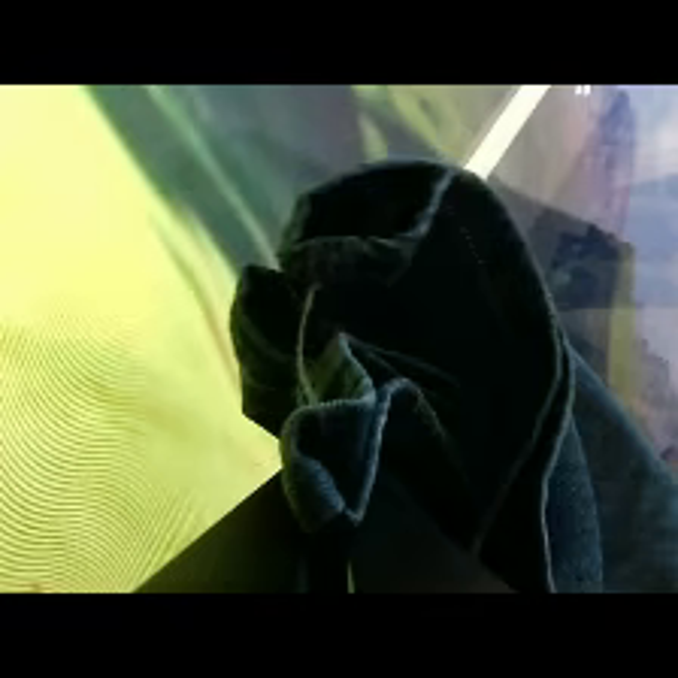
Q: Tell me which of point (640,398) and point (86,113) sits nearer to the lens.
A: Point (86,113).
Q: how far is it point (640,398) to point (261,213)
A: Around 40.9 cm.
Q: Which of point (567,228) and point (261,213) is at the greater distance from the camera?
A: Point (567,228).
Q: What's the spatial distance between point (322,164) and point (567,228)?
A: Around 19.9 cm.
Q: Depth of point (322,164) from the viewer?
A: Around 27.5 cm.
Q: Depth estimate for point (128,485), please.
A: Around 25.3 cm.
